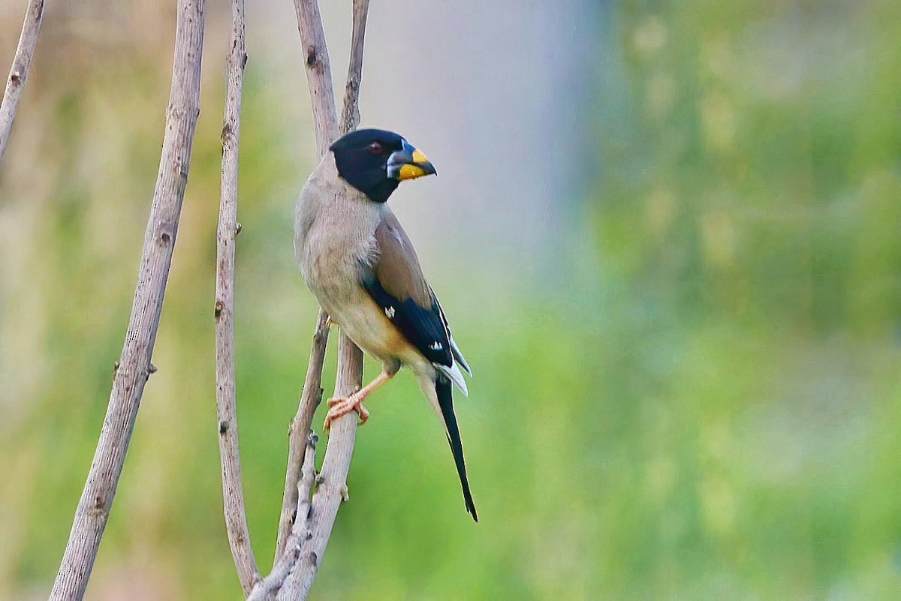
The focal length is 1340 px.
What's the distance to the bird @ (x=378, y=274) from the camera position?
About 60.6 centimeters from the camera.
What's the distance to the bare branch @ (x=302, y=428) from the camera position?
About 54.3 centimeters from the camera.
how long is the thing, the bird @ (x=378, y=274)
I make the bird @ (x=378, y=274) about 18.1 centimeters.
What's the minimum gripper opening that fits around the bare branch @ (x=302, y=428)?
I'd estimate 0.7 centimeters.
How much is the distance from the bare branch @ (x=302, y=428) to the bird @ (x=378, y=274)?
Looks like 9.4 centimeters.
